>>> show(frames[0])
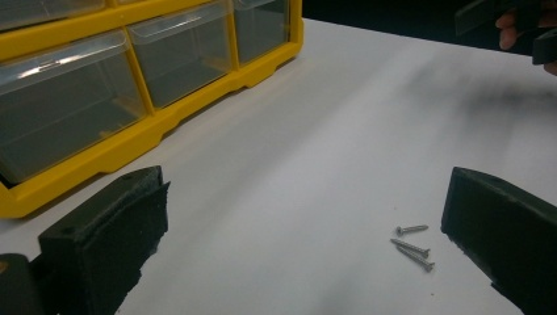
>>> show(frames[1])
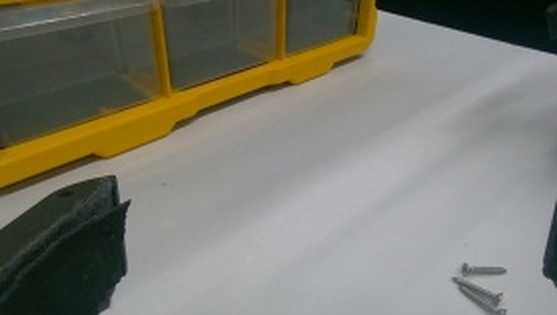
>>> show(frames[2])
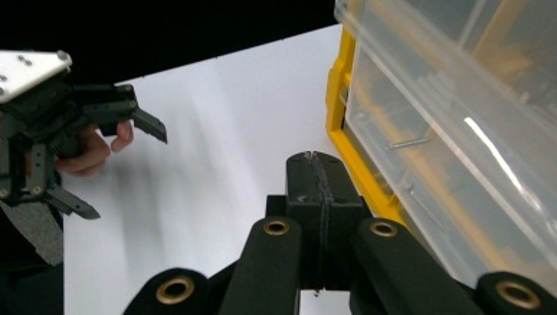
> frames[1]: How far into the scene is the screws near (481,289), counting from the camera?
Roughly 21.5 cm.
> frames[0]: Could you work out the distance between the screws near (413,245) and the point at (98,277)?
About 19.4 cm, straight-line.
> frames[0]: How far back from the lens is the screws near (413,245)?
Maybe 19.8 cm.
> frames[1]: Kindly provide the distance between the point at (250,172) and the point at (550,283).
My estimate is 18.9 cm.
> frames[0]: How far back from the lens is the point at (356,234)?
Maybe 20.5 cm.
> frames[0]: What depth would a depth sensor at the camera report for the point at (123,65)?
23.5 cm, roughly.
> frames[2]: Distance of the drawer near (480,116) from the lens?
18.6 cm or so.
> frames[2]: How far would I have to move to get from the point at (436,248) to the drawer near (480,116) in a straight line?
Roughly 12.6 cm in a straight line.
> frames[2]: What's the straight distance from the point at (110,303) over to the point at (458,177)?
~35.1 cm
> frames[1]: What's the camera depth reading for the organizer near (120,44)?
Close to 29.5 cm.
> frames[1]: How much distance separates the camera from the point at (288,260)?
23.3 cm from the camera.
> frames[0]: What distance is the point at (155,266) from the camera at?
Close to 18.8 cm.
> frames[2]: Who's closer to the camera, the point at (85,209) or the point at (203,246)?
The point at (85,209) is closest.
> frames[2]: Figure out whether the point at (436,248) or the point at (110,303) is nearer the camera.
I'd say the point at (436,248).
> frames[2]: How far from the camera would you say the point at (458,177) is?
Roughly 23.4 cm from the viewpoint.
